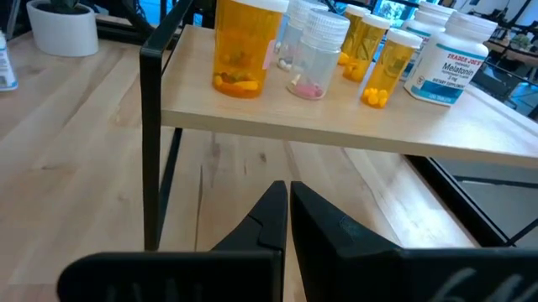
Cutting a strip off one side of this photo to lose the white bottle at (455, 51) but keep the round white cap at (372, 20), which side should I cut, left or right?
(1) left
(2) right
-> (2)
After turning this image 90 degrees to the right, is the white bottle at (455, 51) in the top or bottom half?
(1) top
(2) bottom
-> (2)
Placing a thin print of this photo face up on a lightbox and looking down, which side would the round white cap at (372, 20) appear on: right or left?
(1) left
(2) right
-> (2)
